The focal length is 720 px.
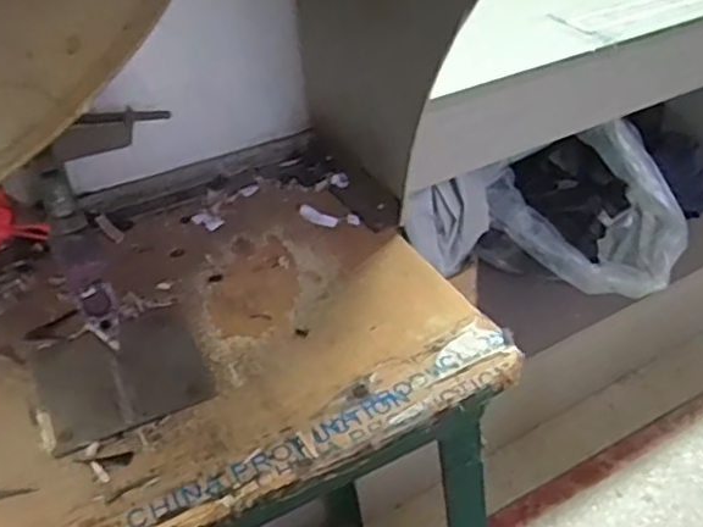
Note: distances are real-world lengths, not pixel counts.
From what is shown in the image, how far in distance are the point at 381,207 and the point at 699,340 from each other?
4.045ft

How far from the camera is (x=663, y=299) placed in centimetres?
160.1

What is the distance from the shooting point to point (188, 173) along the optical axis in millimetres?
709

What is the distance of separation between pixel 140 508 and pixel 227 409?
0.267 feet

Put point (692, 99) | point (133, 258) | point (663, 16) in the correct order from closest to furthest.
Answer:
point (133, 258) → point (663, 16) → point (692, 99)

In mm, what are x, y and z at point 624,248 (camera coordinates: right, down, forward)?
(497, -28, 1293)

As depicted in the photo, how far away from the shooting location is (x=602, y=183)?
124.3 cm

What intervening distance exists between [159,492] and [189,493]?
0.058ft

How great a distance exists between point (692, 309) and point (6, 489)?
1.528 metres

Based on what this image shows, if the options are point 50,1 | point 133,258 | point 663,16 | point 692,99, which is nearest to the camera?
point 50,1

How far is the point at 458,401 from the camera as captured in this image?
0.468 meters

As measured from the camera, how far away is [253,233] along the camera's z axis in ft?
2.083

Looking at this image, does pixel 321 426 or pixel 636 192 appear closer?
pixel 321 426

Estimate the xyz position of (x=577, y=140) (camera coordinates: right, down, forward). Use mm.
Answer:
(387, -210, 1217)

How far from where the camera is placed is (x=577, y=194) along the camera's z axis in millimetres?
1238

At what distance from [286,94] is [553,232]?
25.34 inches

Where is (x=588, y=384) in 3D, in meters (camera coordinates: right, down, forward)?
(0.495, 0.253, 1.483)

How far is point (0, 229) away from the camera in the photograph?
567mm

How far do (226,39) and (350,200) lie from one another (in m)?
0.185

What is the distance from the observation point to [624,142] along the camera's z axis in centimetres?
115.7

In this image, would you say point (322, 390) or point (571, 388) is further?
point (571, 388)

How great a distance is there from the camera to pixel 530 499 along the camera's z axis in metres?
1.281
